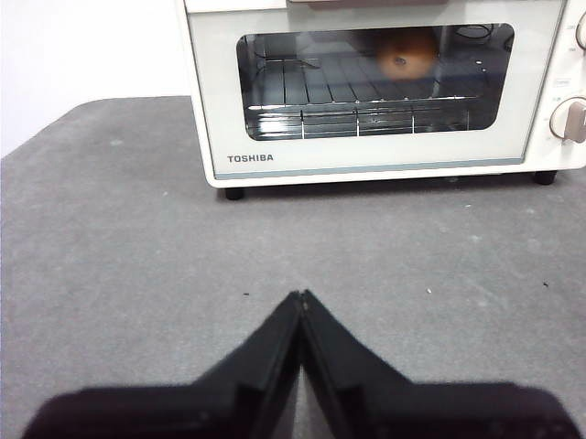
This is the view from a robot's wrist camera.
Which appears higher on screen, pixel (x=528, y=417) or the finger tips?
The finger tips are higher in the image.
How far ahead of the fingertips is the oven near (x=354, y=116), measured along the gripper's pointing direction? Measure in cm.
About 27.0 cm.
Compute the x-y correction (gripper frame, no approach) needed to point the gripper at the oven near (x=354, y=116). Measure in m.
Go 0.047 m to the right and 0.028 m up.
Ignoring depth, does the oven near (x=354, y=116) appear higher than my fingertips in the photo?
Yes.
